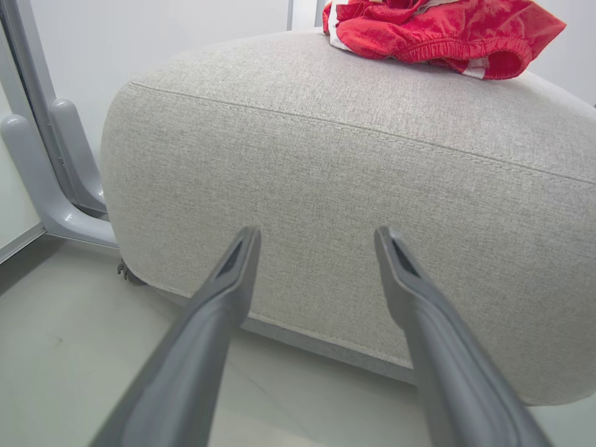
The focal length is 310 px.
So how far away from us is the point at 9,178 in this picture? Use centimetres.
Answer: 43.2 centimetres
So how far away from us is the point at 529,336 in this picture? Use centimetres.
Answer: 22.4 centimetres
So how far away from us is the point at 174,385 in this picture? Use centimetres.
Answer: 6.4 centimetres
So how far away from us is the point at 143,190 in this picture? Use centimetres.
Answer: 29.0 centimetres
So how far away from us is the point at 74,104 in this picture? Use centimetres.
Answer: 49.4 centimetres
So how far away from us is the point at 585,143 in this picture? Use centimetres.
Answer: 19.9 centimetres
